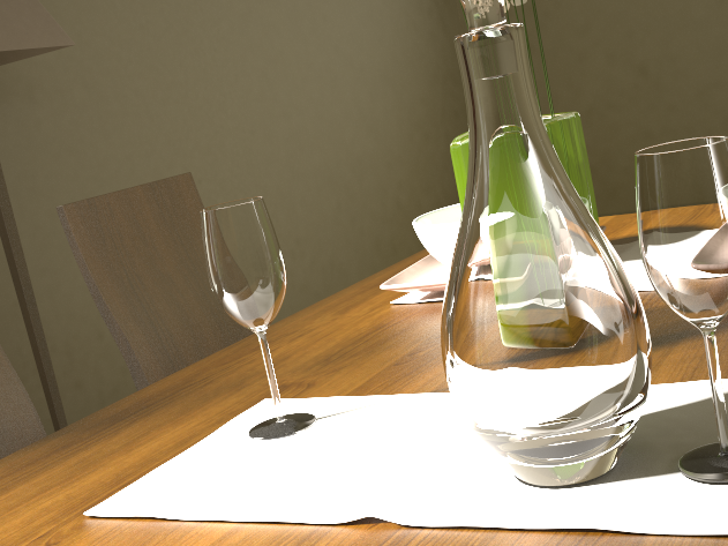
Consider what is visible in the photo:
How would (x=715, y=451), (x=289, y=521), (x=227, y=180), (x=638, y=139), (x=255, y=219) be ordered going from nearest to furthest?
1. (x=715, y=451)
2. (x=289, y=521)
3. (x=255, y=219)
4. (x=227, y=180)
5. (x=638, y=139)

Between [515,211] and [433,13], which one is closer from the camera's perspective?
[515,211]

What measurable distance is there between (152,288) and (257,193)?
124 inches

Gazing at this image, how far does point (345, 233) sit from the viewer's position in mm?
5612

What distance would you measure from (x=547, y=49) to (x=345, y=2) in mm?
1593

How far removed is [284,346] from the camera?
4.60 feet

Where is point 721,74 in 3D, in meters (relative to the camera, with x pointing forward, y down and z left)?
(6.15, -1.21, -2.18)

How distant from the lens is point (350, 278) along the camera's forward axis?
5.62 metres

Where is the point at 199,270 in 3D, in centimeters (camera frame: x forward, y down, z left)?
(201, 0, 32)

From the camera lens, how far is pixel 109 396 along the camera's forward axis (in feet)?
13.6

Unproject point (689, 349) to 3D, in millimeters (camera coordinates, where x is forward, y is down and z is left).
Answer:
(1022, 77, -329)

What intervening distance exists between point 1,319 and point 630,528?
11.2 ft

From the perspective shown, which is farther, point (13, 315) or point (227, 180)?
point (227, 180)

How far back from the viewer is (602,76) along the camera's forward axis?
21.5 ft

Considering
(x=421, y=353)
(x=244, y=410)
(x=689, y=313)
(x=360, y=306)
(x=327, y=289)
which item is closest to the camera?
(x=689, y=313)

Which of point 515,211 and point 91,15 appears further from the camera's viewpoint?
point 91,15

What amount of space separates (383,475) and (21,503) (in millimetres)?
372

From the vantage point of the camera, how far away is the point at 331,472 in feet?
2.90

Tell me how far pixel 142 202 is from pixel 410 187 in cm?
435

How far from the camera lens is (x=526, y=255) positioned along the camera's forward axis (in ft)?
2.30

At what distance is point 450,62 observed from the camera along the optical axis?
6.79 metres

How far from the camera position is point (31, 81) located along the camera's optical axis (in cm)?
394

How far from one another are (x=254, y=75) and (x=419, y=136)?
1591 mm
